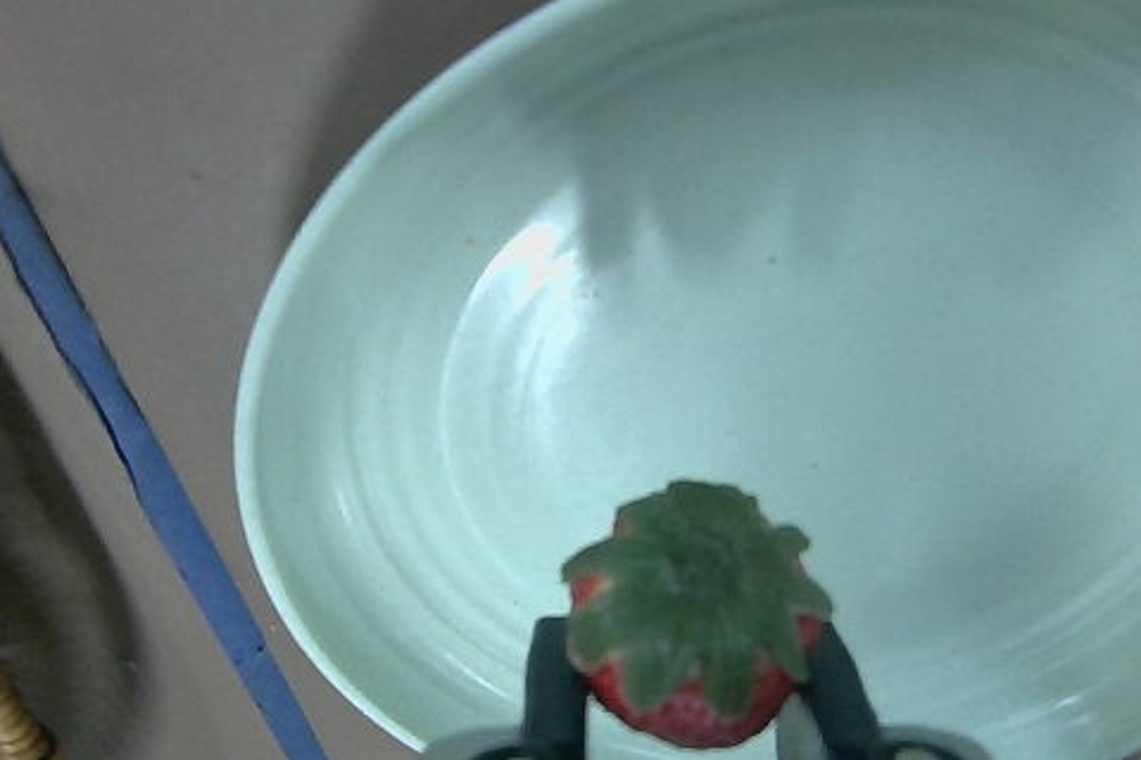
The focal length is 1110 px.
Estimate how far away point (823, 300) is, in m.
0.18
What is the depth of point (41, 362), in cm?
19.3
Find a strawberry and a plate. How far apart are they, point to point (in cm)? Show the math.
Strawberry: at (697, 613), depth ~ 13.8 cm
Plate: at (918, 222), depth ~ 17.3 cm
Difference in the image plane ~ 6.6 cm
Depth difference = 17.3 - 13.8 = 3.5 cm
Straight-line distance = sqrt(difference in the image plane**2 + depth difference**2) = sqrt(6.6**2 + 3.5**2) = 7.5 cm
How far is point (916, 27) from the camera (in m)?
0.15
